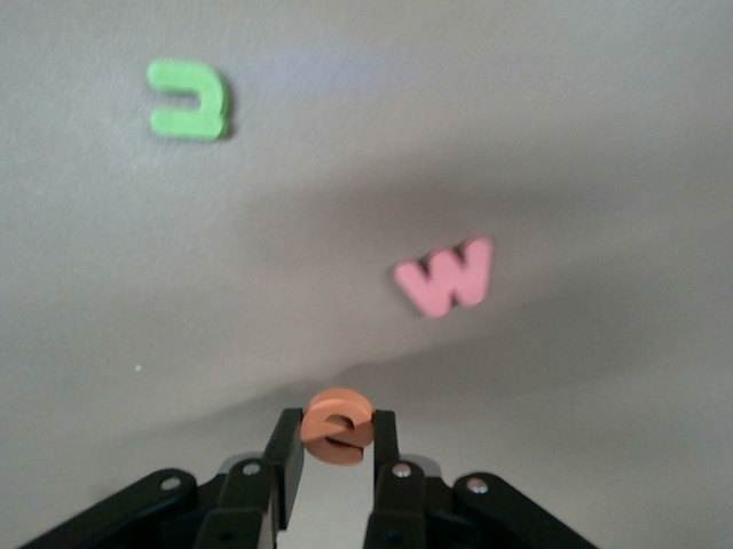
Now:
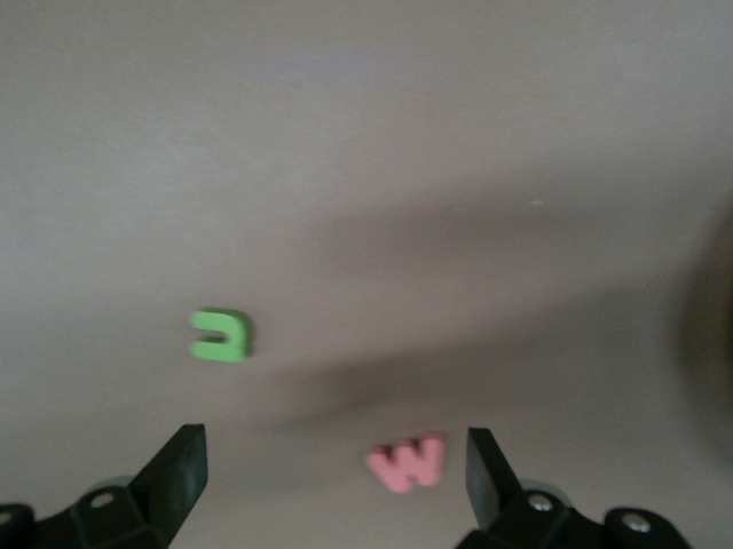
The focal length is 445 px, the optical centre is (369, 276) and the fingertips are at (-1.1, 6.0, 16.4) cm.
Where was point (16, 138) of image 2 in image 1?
out of view
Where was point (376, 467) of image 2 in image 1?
[408, 284]
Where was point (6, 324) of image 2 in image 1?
out of view
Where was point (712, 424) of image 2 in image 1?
out of view
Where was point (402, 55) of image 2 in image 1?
out of view
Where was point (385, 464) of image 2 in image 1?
[420, 280]
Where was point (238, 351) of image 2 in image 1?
[217, 117]
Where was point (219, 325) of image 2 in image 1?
[188, 78]
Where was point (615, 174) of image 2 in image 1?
out of view
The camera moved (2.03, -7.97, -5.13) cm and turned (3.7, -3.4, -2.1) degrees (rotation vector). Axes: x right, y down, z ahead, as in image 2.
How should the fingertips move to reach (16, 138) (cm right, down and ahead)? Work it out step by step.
Match in image 1: out of view, so can't triangulate
Depth by eye ≈ 19.7 cm
Right of the camera ≈ -15.8 cm
Down from the camera ≈ -6.2 cm
Offset = (right, down, depth) - fingertips = (-15.8, -6.2, 19.7) - (-1.1, 6.0, 16.4) = (-14.7, -12.2, 3.3) cm
Between the fingers? no
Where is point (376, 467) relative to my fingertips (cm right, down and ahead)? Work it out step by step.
Match in image 1: (408, 284)
Lens distortion: small
With the camera's turn undone = (408, 284) rotated by (-3.7, 3.4, 2.1) degrees = (434, 315)
Disparity in y = 315 - 467 = -152 px
Pixels from centre = 315 - 276 = 39 px
Depth = (focal length × move down - pixels from centre × move ahead) / disparity = (445 × (-7.97) - 39 × (-5.13)) / (-152) = (-3546.65 - (-200.07)) / (-152) = -3346.58 / (-152) = 22.0 cm
Right of the camera = (x - centre x) × depth / focal length = (376 - 369) × 22.0 / 445 = 0.3 cm
Down from the camera = (y - centre y) × depth / focal length = (467 - 276) × 22.0 / 445 = 9.4 cm
Offset = (right, down, depth) - fingertips = (0.3, 9.4, 22.0) - (-1.1, 6.0, 16.4) = (1.4, 3.4, 5.6) cm
Between the fingers? no
